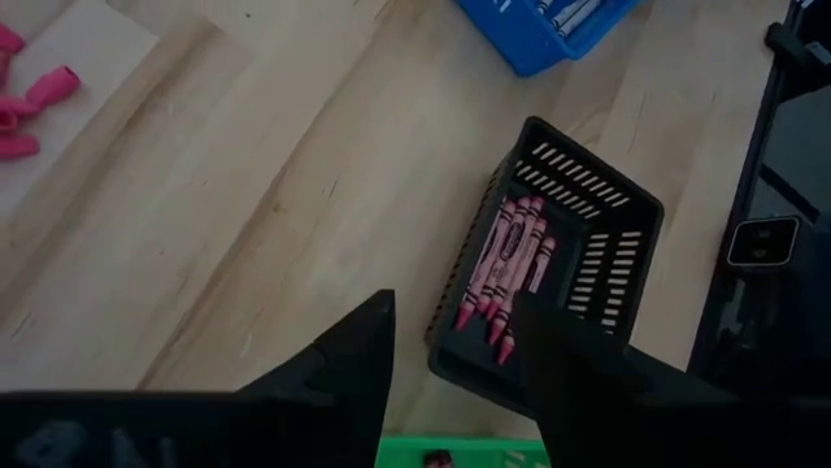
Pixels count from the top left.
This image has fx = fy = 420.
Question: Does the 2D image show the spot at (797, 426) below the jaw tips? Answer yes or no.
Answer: Yes.

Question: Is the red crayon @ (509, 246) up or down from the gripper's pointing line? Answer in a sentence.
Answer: Move down.

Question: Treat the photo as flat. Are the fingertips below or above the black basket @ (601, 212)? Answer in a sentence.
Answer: In the photo, the fingertips are below the black basket @ (601, 212).

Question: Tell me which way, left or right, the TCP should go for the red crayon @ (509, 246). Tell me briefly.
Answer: From what I can see, right.

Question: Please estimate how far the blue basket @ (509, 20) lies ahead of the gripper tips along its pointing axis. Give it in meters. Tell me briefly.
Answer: 0.207m ahead.

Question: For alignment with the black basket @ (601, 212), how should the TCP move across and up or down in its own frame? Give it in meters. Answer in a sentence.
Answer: It's 0.116m to the right and 0.028m down.

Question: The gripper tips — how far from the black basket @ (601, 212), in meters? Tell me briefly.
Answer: Something like 0.219m.

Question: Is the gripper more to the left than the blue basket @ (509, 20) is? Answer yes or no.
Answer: yes

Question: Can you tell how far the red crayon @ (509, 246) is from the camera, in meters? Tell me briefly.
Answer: 0.279m from the camera.

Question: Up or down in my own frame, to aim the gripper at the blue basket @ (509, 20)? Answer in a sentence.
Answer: You'd move up.

